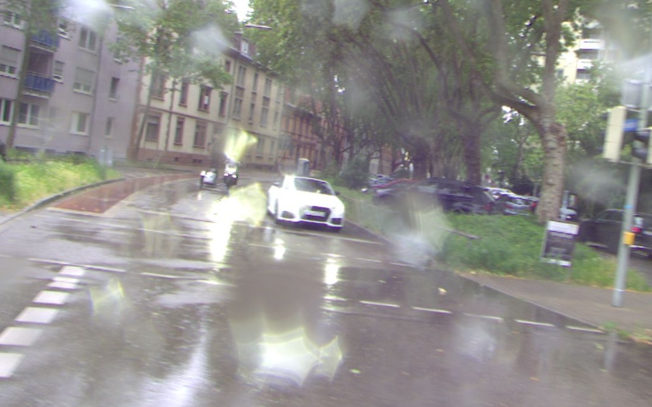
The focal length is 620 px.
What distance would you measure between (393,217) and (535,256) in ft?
17.5

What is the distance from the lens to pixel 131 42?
39.8 m

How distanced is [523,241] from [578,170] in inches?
1772

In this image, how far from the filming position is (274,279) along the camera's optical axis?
8892 millimetres

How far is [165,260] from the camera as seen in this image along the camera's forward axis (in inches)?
365

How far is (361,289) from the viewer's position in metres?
8.86

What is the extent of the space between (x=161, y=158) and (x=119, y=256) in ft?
149

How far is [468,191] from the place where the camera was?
22325mm

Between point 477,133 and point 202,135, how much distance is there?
39.9 meters

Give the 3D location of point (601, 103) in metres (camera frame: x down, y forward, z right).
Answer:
(-11.28, 70.51, 32.19)

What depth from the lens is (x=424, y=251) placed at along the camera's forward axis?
1399cm

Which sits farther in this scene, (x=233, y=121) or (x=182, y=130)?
(x=233, y=121)

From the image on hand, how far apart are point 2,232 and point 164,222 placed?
13.9ft

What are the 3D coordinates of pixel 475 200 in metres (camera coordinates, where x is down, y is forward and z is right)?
(-0.09, 22.22, 5.40)

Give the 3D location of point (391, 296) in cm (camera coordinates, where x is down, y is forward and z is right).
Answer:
(126, 883, 94)

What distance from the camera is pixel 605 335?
8.11 m

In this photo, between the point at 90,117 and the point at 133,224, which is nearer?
the point at 133,224

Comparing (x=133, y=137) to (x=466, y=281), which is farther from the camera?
(x=133, y=137)

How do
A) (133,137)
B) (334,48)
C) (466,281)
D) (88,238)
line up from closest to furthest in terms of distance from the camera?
1. (88,238)
2. (466,281)
3. (334,48)
4. (133,137)

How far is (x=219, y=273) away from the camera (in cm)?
881

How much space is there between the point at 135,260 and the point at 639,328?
708 centimetres

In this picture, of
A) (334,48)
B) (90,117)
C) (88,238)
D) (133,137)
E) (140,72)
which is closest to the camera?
(88,238)

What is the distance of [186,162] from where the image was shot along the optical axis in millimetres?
57603
